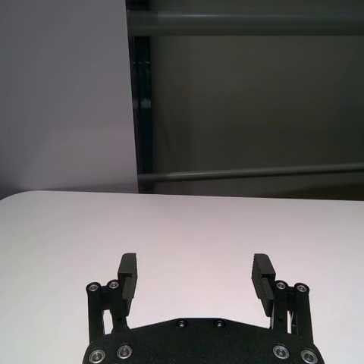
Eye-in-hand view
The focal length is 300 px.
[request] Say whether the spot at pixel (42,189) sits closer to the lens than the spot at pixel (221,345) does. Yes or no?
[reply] No.
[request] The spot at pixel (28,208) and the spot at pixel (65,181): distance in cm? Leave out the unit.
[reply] 9.2
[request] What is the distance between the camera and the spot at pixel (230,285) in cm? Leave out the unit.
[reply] 32.6
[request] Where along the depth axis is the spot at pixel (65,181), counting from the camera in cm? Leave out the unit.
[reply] 57.9
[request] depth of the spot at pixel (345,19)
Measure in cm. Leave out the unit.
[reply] 66.7
